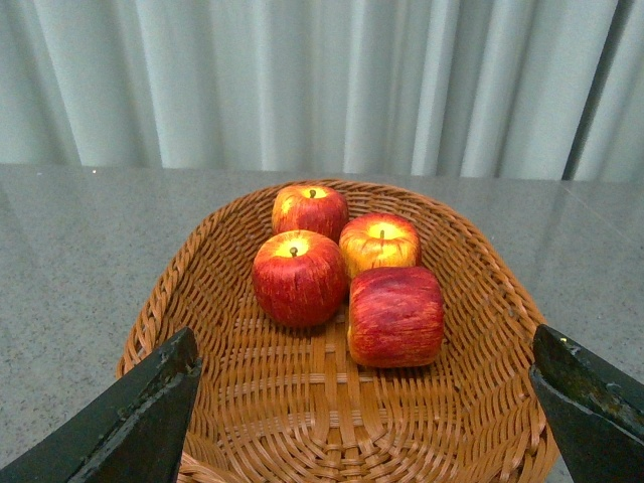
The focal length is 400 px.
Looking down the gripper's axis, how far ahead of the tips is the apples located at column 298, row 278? 0.150 meters
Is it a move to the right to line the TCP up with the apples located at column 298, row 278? no
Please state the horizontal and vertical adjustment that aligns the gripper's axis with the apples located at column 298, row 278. 0.024 meters to the left and 0.086 meters down
